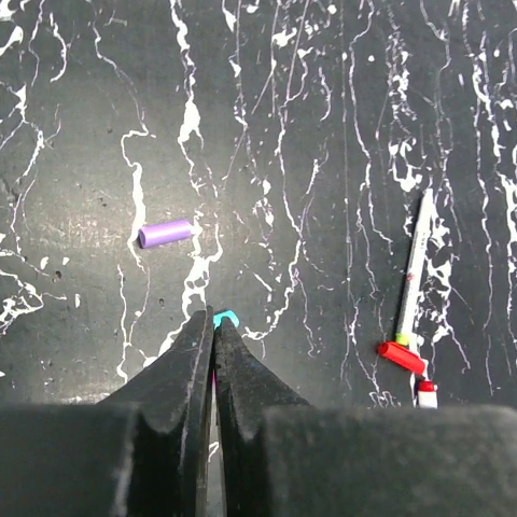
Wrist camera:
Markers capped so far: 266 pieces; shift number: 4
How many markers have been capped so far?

So far, 266 markers have been capped.

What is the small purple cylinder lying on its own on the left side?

It looks like a purple marker cap.

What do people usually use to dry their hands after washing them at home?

A hand towel

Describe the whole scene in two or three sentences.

A dark gripper reaches in from the bottom over a black surface with white, marble-like veins. A purple cap lies to the left, and a white marker lies to the right with red pieces near its lower end. A bit of something turquoise shows at the tips of the gripper.

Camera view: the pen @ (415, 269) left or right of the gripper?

Right!

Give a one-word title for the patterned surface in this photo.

Marble

